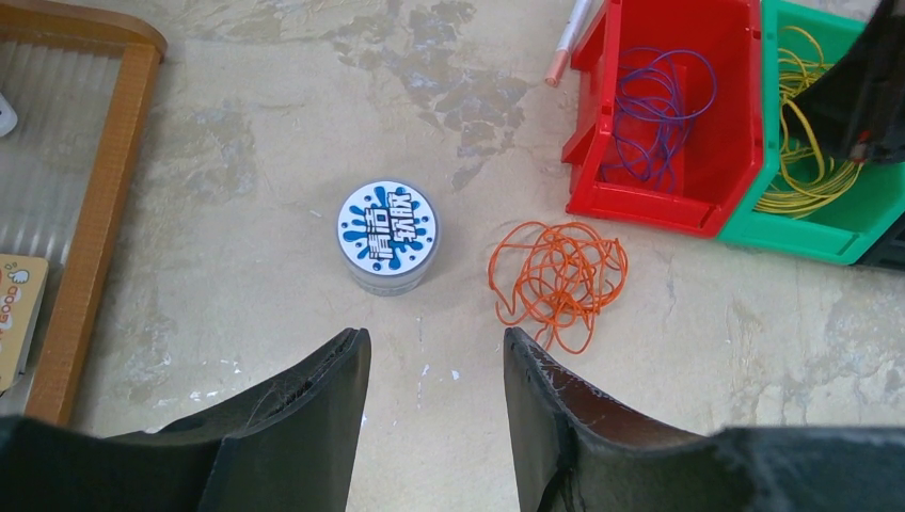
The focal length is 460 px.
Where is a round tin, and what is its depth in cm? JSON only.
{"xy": [387, 223], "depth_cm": 27.6}
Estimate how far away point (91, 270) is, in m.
0.288
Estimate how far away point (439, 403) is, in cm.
32.6
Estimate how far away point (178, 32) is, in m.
0.354
